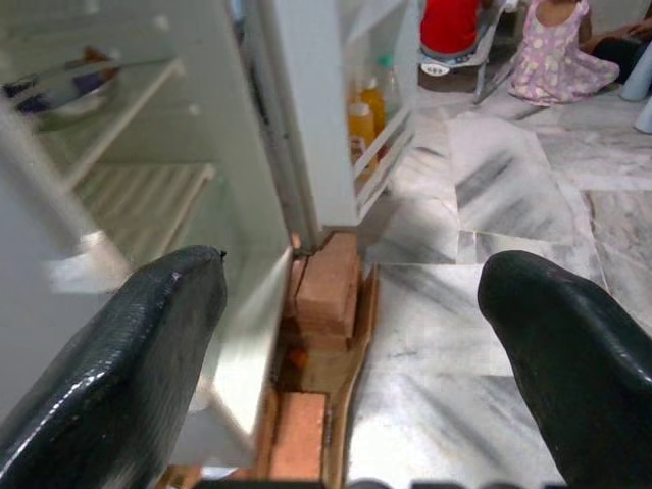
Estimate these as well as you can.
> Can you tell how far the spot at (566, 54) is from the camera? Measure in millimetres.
It's roughly 1550 millimetres from the lens.
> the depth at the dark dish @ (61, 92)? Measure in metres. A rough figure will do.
I'd say 0.49 metres.
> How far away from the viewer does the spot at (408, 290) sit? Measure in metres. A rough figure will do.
1.07 metres, roughly.
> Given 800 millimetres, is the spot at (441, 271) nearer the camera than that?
no
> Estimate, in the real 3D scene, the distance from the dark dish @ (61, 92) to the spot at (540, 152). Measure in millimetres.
The distance is about 1420 millimetres.
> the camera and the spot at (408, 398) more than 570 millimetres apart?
yes
